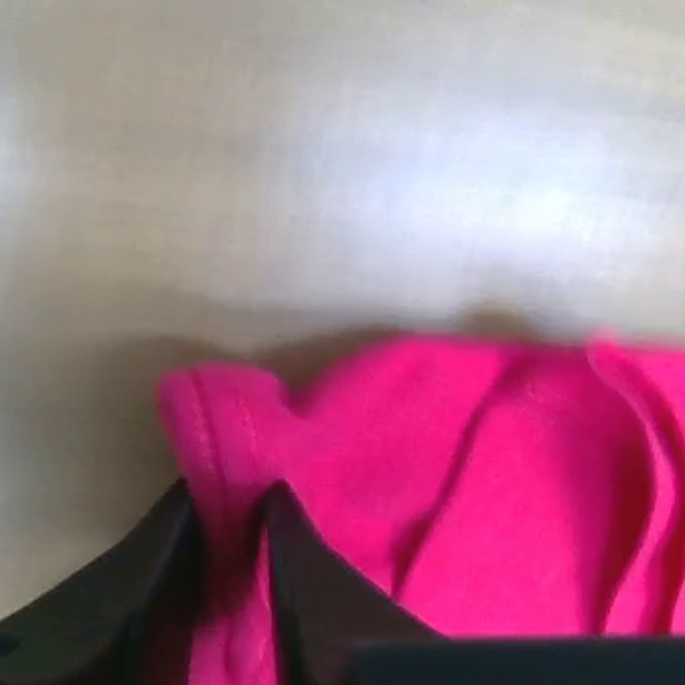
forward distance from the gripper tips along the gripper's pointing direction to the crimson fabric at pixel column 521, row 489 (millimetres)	7
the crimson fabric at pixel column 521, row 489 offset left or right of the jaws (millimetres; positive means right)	59
